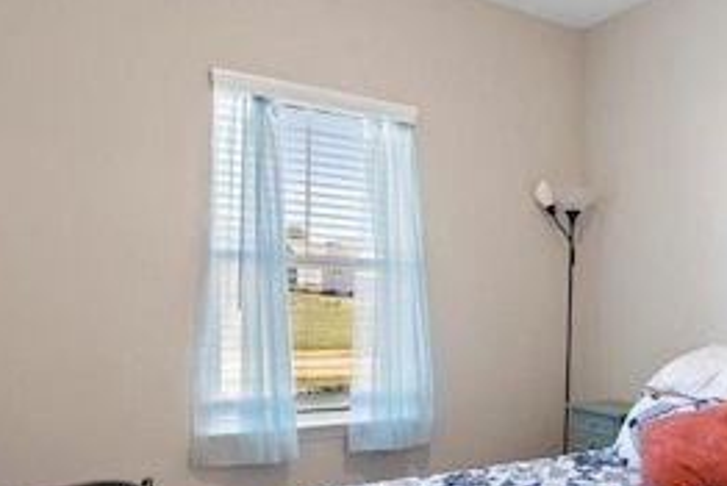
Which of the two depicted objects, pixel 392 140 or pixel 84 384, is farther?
pixel 392 140

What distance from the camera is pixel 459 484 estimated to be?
2.30 metres

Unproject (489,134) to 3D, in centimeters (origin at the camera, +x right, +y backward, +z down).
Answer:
(68, -380, -55)

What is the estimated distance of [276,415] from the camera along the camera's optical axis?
3.18 meters

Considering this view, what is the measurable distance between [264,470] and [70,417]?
772 mm

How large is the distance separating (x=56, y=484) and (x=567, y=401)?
2.43 meters

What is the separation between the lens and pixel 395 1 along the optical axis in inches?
143

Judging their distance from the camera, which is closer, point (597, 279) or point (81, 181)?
point (81, 181)

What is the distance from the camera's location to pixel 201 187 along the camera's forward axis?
3217mm

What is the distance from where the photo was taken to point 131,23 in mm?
3174

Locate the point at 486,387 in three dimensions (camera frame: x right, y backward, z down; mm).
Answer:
(656, -3705, 750)

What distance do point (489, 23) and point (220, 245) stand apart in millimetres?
1793

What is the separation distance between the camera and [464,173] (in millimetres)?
3733

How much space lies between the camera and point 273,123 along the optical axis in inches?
131

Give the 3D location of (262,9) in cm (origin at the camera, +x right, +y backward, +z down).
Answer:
(-37, -338, -96)

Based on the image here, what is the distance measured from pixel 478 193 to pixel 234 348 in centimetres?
142

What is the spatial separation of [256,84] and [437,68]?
909 millimetres

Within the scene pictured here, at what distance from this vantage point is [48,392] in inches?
116

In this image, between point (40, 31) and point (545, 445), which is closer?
point (40, 31)

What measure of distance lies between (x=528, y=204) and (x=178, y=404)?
77.5 inches

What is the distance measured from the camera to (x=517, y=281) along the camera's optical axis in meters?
3.81
